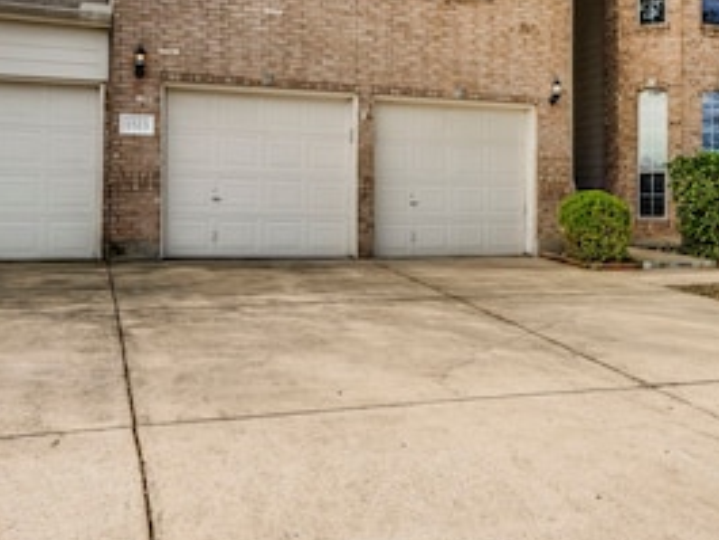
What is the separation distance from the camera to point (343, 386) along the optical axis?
3.86m

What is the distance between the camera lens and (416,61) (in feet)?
33.9

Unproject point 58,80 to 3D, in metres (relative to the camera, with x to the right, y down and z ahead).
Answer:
(-3.82, -2.45, 8.99)

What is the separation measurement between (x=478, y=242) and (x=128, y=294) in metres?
5.91

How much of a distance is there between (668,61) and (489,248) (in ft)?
17.4

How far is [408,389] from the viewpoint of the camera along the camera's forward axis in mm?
3848

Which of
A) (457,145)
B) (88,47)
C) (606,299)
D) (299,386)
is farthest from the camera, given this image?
(457,145)

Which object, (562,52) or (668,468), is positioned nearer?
(668,468)

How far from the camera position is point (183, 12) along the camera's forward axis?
9269 mm

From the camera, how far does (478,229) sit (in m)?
11.0

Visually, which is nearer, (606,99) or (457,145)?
(457,145)

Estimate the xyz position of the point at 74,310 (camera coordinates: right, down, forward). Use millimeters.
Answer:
(-2236, 288, 5740)

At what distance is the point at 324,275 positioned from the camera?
8160 millimetres

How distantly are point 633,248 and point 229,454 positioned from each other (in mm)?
10286

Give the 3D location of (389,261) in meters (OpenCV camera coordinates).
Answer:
(0.41, -0.16, 9.79)

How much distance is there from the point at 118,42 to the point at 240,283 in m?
3.98

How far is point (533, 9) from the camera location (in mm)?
10822

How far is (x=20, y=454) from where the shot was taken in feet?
9.49

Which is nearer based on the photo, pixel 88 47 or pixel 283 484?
pixel 283 484

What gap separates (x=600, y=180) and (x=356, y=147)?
5558 millimetres

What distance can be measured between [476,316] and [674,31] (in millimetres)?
9565

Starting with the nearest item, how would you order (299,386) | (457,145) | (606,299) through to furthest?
(299,386)
(606,299)
(457,145)

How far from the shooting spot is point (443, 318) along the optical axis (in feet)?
18.9
